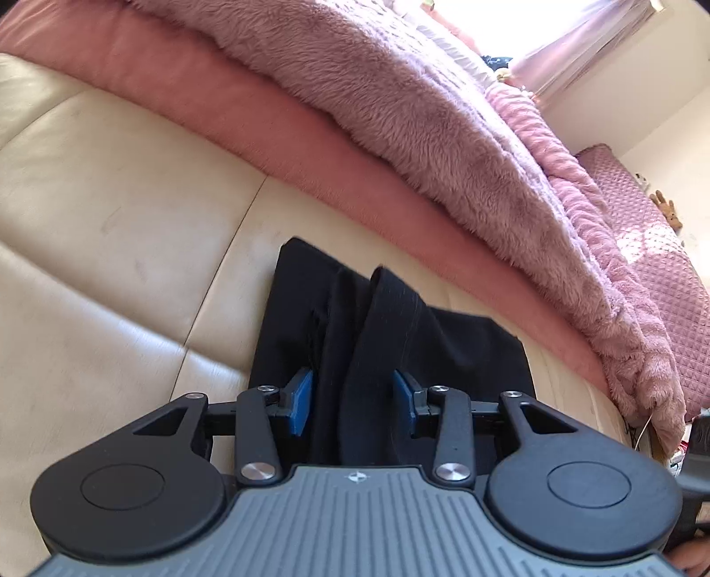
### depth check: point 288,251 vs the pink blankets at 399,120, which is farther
the pink blankets at 399,120

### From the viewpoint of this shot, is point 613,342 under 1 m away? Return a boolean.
true

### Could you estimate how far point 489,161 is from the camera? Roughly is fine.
~31 cm

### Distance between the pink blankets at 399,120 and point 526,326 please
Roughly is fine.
~30 cm

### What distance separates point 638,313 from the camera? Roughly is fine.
~59 cm

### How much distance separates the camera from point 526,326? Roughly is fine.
~39 cm

